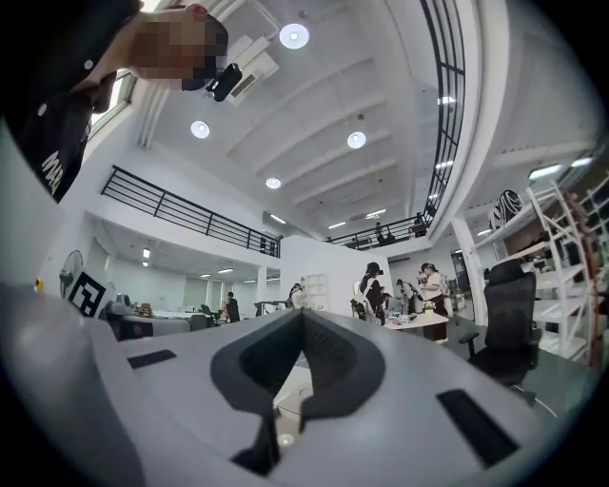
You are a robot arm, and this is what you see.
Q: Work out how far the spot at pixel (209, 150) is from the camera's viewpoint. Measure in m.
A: 4.07
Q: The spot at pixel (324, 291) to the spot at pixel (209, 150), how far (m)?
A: 6.19
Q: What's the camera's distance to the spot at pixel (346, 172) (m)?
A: 5.64
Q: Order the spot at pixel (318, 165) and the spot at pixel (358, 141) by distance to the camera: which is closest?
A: spot at pixel (358, 141)
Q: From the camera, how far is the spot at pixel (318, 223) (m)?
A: 9.00
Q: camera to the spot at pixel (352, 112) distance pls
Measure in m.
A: 3.36
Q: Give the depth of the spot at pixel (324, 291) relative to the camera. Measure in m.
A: 4.23
